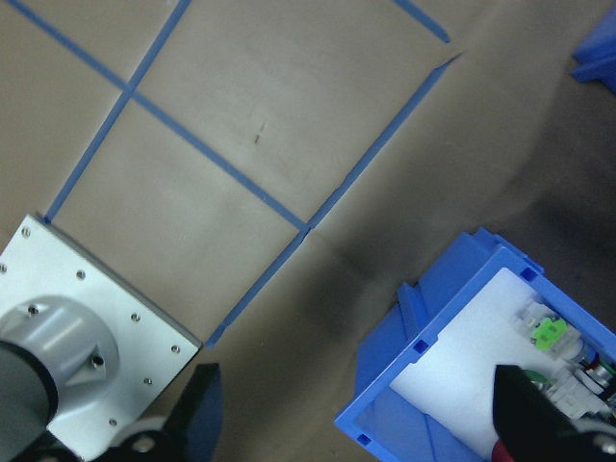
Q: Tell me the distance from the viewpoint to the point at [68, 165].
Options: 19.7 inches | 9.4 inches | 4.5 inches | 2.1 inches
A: 19.7 inches
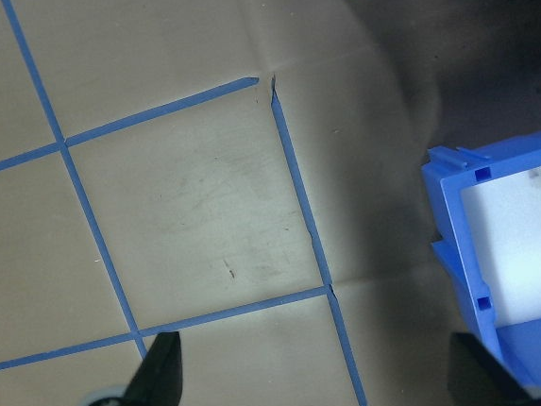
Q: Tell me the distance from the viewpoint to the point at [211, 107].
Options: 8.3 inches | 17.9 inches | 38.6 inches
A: 17.9 inches
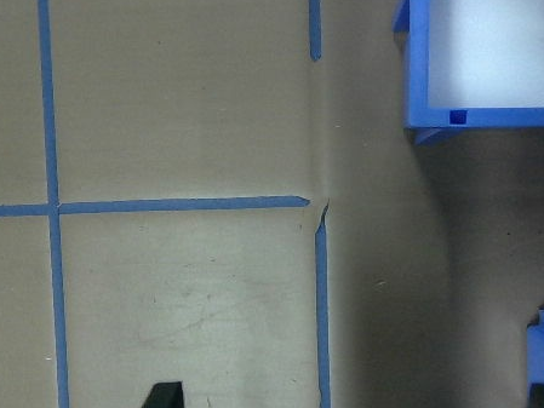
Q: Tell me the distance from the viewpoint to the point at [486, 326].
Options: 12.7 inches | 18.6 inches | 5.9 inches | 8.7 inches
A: 18.6 inches
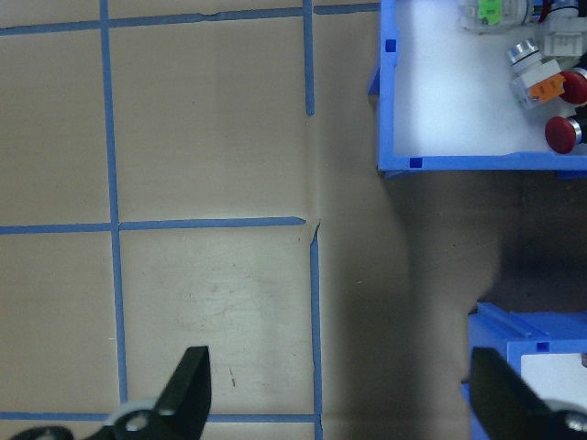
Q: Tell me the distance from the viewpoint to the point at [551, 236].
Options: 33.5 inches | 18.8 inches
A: 18.8 inches
